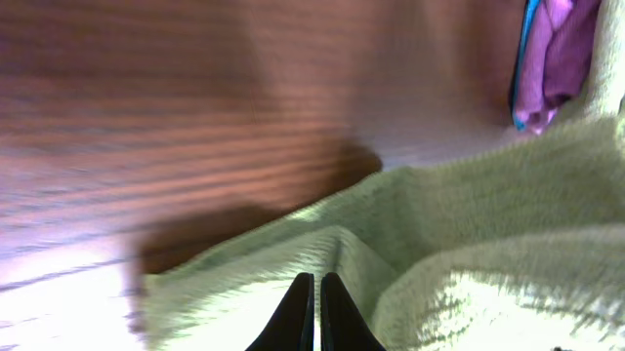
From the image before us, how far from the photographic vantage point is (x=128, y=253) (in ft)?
0.410

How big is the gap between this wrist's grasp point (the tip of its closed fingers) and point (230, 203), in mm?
68

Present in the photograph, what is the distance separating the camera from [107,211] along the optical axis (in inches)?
4.59

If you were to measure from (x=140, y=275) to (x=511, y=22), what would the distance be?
31.6 cm

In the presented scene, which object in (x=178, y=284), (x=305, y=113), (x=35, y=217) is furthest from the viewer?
(x=305, y=113)

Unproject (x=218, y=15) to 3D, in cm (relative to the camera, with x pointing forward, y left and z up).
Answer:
(12.1, 3.7, 6.2)

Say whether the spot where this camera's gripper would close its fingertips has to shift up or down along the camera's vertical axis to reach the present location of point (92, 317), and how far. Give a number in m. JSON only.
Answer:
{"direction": "down", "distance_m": 0.022}

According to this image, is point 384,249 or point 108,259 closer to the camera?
point 108,259

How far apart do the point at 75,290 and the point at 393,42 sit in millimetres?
192

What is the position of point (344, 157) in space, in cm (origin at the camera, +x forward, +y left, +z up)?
(18.4, -1.7, 1.1)

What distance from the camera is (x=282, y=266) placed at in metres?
0.150

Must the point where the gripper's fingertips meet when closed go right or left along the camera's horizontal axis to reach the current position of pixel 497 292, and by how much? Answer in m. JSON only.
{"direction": "right", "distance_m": 0.065}

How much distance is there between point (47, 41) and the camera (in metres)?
0.094

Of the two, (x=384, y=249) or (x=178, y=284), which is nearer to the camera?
(x=178, y=284)

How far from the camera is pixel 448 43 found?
0.215 meters

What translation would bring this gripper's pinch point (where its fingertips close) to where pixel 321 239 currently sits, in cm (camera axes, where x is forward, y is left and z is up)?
(7.7, -0.5, -0.1)

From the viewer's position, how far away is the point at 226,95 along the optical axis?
5.20 inches

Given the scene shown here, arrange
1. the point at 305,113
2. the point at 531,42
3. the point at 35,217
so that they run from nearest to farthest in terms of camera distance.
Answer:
the point at 35,217
the point at 305,113
the point at 531,42

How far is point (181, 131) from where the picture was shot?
4.91 inches

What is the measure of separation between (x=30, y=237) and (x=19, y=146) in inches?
1.21

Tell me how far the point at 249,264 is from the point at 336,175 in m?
0.070

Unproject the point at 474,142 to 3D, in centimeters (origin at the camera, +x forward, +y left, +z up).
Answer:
(27.7, -13.9, 2.9)

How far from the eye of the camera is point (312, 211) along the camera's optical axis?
0.579 feet

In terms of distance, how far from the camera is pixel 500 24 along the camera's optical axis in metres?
0.250

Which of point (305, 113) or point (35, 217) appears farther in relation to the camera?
point (305, 113)

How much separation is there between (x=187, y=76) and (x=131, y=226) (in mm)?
62

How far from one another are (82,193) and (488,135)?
304 millimetres
